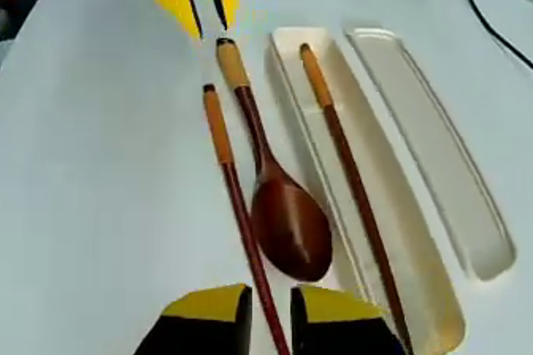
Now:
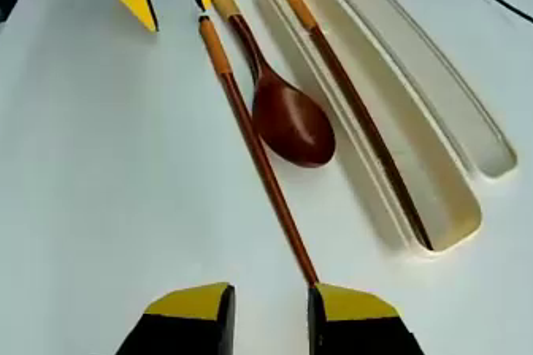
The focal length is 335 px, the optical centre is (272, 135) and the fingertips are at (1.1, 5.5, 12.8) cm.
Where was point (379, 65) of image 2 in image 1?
[387, 153]
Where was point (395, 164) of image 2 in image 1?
[391, 269]
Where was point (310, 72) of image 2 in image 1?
[311, 161]
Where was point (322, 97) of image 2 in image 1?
[322, 196]
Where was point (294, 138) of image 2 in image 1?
[290, 247]
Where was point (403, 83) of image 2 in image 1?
[408, 173]
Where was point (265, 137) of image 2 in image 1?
[261, 242]
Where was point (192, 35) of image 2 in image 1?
[197, 107]
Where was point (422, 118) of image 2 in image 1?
[421, 219]
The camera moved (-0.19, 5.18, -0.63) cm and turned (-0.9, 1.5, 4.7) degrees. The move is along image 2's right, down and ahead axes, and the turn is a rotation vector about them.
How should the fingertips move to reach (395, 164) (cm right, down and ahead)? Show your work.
Same point in image 1: (391, 269)
Lens distortion: too large to triangulate
Estimated depth ≈ 18.3 cm
Right of the camera ≈ 7.1 cm
Down from the camera ≈ 1.7 cm
Offset = (right, down, depth) - fingertips = (7.1, 1.7, 18.3) - (1.1, 5.5, 12.8) = (6.0, -3.8, 5.5) cm
If I closed now, would that point be between the fingertips? no
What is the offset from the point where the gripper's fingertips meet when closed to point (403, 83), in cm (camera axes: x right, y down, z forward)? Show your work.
Same point in image 1: (408, 173)
Lens distortion: too large to triangulate
Estimated depth ≈ 19.6 cm
Right of the camera ≈ 8.1 cm
Down from the camera ≈ -3.2 cm
Offset = (right, down, depth) - fingertips = (8.1, -3.2, 19.6) - (1.1, 5.5, 12.8) = (7.0, -8.7, 6.8) cm
If I closed now, would that point be between the fingertips? no
